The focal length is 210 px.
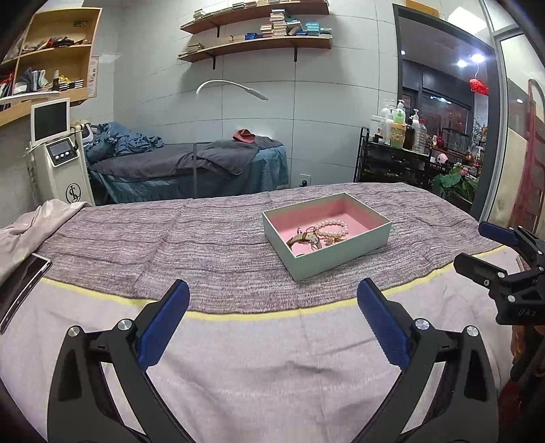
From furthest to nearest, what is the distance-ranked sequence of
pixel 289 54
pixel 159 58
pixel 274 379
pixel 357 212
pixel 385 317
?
pixel 159 58
pixel 289 54
pixel 357 212
pixel 274 379
pixel 385 317

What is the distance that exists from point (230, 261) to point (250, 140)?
32.47 inches

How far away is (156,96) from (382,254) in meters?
2.27

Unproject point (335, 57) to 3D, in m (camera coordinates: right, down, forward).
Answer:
(0.436, -1.121, 1.079)

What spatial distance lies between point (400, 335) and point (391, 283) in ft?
0.83

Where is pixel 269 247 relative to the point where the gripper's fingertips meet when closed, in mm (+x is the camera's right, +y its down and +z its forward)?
(-4, 16, 252)

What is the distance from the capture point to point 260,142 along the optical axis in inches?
43.72

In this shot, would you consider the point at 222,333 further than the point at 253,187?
No

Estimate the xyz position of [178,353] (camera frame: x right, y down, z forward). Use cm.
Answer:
(-10.4, 14.8, 18.2)

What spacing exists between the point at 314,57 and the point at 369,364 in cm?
162.1

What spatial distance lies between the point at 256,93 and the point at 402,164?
0.86 meters

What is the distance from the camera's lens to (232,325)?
0.23 metres

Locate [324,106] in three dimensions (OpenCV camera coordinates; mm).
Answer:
(366, -789, 1279)

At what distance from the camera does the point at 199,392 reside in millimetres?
144

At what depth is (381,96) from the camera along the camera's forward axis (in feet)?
3.63

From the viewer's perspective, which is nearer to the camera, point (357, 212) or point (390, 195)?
point (357, 212)

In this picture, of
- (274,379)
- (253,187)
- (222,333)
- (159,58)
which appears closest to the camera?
(274,379)

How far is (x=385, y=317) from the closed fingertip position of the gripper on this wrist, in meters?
0.07

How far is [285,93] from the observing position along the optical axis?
4.318 feet

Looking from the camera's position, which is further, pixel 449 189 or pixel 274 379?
pixel 449 189

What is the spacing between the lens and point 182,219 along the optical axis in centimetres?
46.7

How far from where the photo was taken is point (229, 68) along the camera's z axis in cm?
132.8

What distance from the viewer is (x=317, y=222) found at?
0.44m

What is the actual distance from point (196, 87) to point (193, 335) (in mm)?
1889

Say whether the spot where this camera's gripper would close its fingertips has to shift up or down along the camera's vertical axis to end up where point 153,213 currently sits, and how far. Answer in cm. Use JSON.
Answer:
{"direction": "up", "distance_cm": 5.2}

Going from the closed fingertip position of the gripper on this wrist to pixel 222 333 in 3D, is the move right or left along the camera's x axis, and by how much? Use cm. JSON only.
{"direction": "left", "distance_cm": 5.9}

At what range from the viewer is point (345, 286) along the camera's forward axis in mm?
282
